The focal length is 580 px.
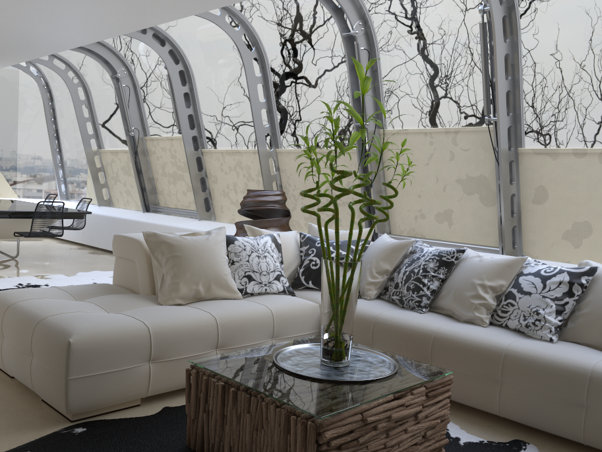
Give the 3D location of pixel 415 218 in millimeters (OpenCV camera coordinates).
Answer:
(1179, -74, 5990)

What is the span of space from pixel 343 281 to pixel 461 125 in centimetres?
315

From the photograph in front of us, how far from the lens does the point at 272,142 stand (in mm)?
7177

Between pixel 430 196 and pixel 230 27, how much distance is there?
2941mm

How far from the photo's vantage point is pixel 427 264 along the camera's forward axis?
406 cm

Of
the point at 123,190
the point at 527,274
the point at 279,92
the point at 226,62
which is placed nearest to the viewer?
the point at 527,274

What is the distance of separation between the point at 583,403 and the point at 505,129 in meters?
2.61

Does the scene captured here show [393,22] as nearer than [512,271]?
No

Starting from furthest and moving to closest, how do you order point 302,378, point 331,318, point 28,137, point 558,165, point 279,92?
point 28,137, point 279,92, point 558,165, point 331,318, point 302,378

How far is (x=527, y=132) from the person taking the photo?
196 inches

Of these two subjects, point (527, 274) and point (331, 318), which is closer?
point (331, 318)

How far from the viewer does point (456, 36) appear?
518 centimetres

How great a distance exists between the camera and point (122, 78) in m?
8.93

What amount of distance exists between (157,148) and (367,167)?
165 inches

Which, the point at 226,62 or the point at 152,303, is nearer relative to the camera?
the point at 152,303

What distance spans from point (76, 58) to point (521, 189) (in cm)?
757

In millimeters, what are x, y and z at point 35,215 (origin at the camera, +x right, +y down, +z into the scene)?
(-3349, -132, 7427)

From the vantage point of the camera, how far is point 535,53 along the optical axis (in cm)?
475

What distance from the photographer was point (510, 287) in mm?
3690

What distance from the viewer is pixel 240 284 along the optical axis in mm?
4149

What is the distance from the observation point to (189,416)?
278cm

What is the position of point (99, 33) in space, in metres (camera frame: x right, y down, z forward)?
(-2.32, -2.21, 6.79)

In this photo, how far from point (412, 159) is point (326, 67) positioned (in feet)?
4.71
